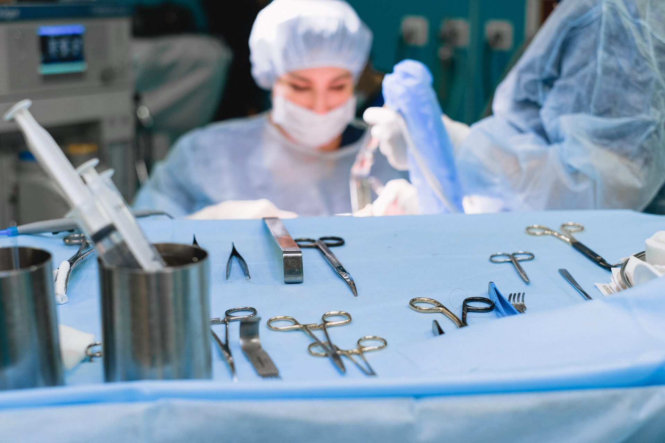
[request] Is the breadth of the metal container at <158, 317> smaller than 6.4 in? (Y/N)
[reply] Y.
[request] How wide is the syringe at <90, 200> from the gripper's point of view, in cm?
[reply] Close to 3.5 cm.
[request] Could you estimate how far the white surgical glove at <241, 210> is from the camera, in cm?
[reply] Maybe 166.8 cm.
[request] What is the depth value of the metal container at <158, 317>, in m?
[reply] About 0.756 m from the camera.
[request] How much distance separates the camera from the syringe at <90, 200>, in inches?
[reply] It's roughly 29.9 in from the lens.
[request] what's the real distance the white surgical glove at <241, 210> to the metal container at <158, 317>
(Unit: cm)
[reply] About 91.6 cm apart.
